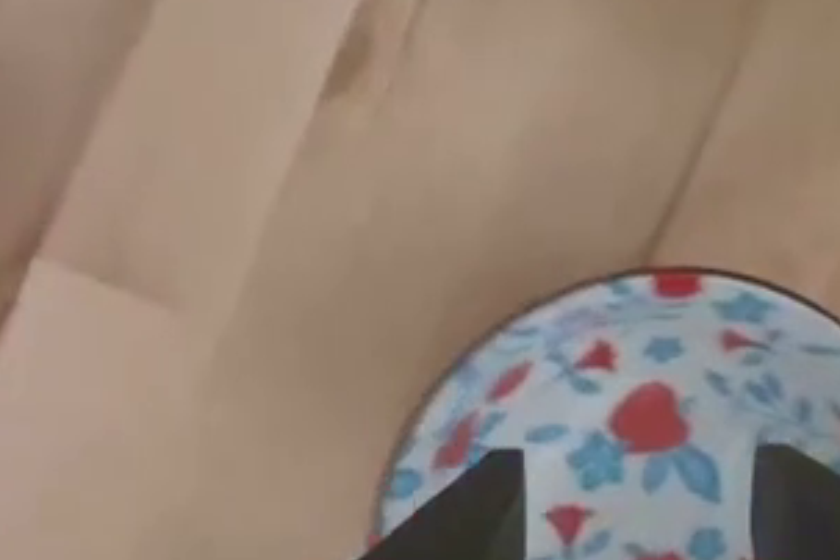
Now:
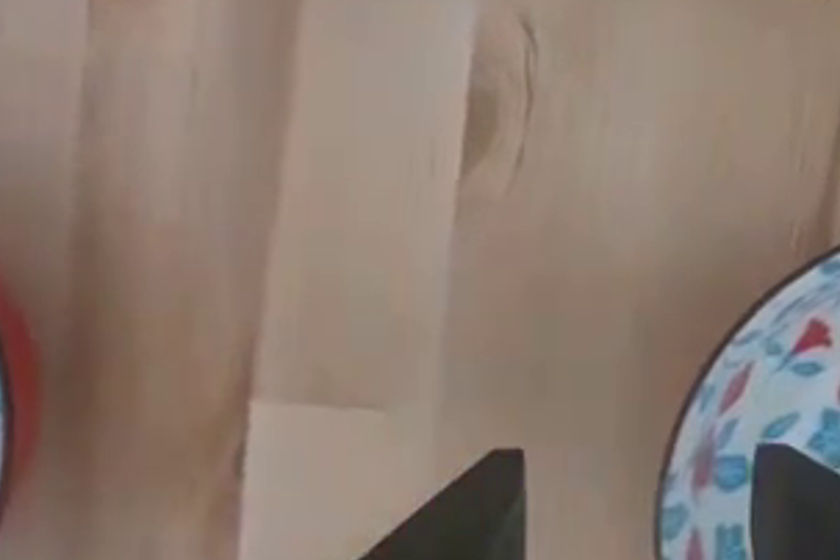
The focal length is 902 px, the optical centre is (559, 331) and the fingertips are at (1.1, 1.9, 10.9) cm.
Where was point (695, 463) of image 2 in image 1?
[443, 438]
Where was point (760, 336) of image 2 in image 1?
[541, 335]
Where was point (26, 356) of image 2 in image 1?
out of view
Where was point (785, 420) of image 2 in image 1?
[553, 429]
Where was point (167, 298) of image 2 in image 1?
out of view
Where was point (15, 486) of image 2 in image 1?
out of view
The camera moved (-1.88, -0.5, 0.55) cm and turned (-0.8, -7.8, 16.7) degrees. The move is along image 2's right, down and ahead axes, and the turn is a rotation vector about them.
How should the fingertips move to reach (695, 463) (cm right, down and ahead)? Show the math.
In image 1: (443, 438)
Lens distortion: small
With the camera's turn undone = (443, 438) rotated by (0.8, 7.8, -16.7) degrees = (598, 436)
Disparity in x = 598 − 695 = -97 px
Pixels from centre = 598 − 559 = 39 px
Depth = (focal length × move right − pixels from centre × move ahead) ÷ disparity = (902 × (-1.88) − 39 × 0.55) ÷ (-97) = (-1695.76 − 21.45) ÷ (-97) = -1717.21 ÷ (-97) = 17.7 cm
Right of the camera = (x − centre x) × depth ÷ focal length = (695 − 559) × 17.7 ÷ 902 = 2.7 cm
Down from the camera = (y − centre y) × depth ÷ focal length = (463 − 331) × 17.7 ÷ 902 = 2.6 cm
Offset = (right, down, depth) − fingertips = (2.7, 2.6, 17.7) − (1.1, 1.9, 10.9) = (1.6, 0.7, 6.8) cm
Between the fingers? no
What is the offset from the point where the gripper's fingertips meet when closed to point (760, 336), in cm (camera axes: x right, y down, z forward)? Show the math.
In image 1: (541, 335)
Lens distortion: small
With the camera's turn undone = (541, 335) rotated by (0.8, 7.8, -16.7) degrees = (663, 310)
Disparity in x = 663 − 760 = -97 px
Pixels from centre = 663 − 559 = 104 px
Depth = (focal length × move right − pixels from centre × move ahead) ÷ disparity = (902 × (-1.88) − 104 × 0.55) ÷ (-97) = (-1695.76 − 57.2) ÷ (-97) = -1752.96 ÷ (-97) = 18.1 cm
Right of the camera = (x − centre x) × depth ÷ focal length = (760 − 559) × 18.1 ÷ 902 = 4.0 cm
Down from the camera = (y − centre y) × depth ÷ focal length = (336 − 331) × 18.1 ÷ 902 = 0.1 cm
Offset = (right, down, depth) − fingertips = (4.0, 0.1, 18.1) − (1.1, 1.9, 10.9) = (2.9, -1.8, 7.2) cm
Between the fingers? no
